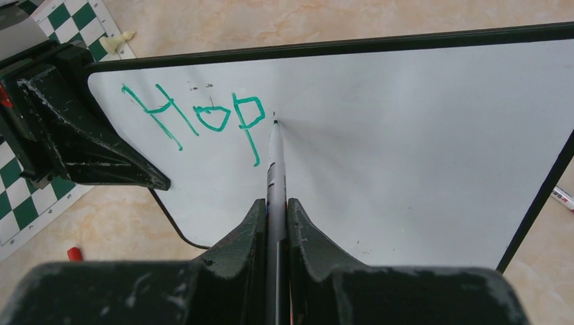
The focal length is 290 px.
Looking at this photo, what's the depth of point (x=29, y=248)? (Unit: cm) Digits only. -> 40.8
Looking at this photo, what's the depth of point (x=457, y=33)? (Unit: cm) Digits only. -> 13.7
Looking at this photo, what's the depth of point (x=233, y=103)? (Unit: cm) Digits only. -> 18.7
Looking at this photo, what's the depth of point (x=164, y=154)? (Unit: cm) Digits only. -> 23.5
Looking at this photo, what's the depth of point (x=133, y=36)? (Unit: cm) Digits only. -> 43.4
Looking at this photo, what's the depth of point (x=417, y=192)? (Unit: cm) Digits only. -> 20.8
